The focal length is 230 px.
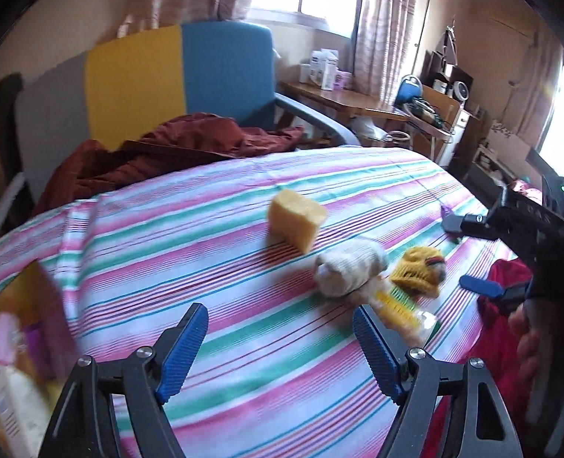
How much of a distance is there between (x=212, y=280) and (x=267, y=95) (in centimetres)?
87.2

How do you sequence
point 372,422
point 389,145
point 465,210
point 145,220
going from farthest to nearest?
point 389,145 > point 465,210 > point 145,220 > point 372,422

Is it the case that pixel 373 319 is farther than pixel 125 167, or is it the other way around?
pixel 125 167

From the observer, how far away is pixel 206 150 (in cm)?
42.6

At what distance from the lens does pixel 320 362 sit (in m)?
0.18

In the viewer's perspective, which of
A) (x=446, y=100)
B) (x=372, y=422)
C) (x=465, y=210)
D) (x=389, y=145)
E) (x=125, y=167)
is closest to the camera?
(x=372, y=422)

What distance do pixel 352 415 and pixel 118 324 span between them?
236 mm

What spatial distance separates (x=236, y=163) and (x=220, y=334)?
0.30 metres

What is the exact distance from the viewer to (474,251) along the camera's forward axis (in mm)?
317

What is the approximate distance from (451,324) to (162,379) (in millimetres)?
304

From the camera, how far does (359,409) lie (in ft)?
0.47

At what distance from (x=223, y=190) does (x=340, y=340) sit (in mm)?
265

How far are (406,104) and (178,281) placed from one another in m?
1.95

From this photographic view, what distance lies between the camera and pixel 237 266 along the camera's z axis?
0.25m

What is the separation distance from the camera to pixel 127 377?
53mm

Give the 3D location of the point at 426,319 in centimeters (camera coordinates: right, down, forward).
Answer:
(15.7, 9.5, 19.4)

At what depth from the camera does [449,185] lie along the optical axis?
49.9 centimetres

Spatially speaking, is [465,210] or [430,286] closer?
[430,286]

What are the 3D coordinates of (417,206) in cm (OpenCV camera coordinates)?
(26.2, -4.7, 38.5)

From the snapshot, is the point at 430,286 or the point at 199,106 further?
the point at 199,106

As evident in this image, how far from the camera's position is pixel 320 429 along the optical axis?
13.0 cm

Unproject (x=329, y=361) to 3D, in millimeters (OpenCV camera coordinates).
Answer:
(43, 120, 179)

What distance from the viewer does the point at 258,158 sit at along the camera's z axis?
428 mm
